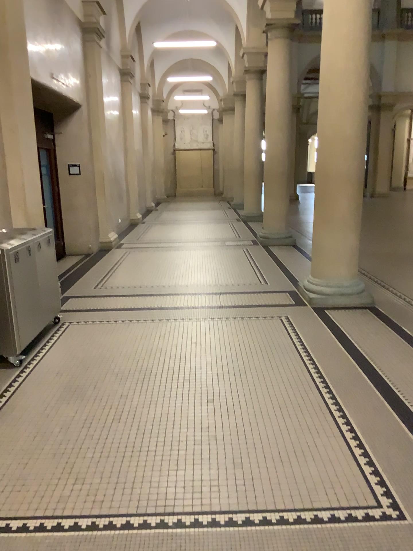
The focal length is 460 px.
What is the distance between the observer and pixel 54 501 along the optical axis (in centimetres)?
223

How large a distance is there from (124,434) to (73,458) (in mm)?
334

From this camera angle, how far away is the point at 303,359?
3.75 metres

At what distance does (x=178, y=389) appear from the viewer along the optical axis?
332 centimetres

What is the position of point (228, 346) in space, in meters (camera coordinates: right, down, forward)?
(0.20, 0.69, 4.09)

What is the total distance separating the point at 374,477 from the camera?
2.34 m

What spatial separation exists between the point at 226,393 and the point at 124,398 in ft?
2.33

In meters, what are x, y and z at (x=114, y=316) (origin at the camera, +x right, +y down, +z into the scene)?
(-0.99, 0.51, 4.91)

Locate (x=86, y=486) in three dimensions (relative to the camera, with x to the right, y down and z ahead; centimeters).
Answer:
(-61, 111, 233)

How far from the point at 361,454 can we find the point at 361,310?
8.59 ft

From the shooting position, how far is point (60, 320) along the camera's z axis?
478 cm

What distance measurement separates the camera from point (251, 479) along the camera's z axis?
235 cm

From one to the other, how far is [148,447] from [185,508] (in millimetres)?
540

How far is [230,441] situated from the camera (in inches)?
106

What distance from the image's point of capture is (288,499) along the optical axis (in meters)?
2.21

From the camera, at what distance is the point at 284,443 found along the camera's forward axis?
2.64 meters

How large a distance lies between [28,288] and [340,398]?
2678 mm
